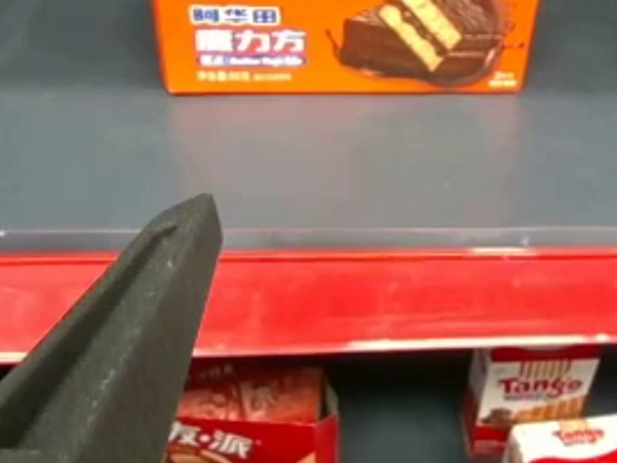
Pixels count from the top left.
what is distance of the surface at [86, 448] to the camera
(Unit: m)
0.081 m
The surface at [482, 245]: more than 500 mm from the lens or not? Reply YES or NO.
NO
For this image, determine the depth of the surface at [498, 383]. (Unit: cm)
60.1 cm
